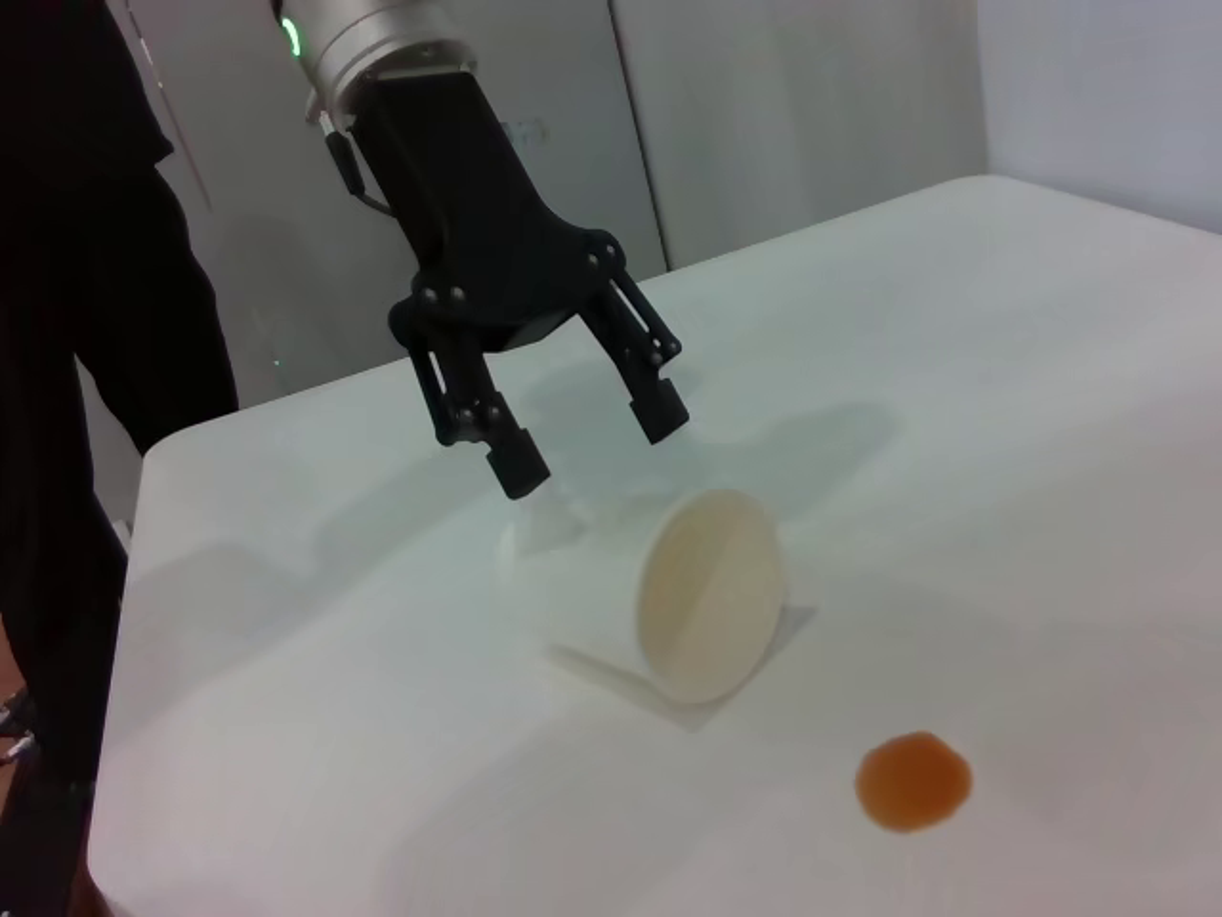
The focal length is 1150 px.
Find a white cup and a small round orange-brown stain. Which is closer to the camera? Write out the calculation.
White cup: pixel (690, 574), depth ≈ 39.3 cm
Small round orange-brown stain: pixel (913, 778), depth ≈ 33.8 cm
Compare the depths: 33.8 < 39.3
Closer to the camera: small round orange-brown stain
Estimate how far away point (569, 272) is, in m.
0.406
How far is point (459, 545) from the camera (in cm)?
51.6
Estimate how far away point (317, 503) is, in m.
0.584
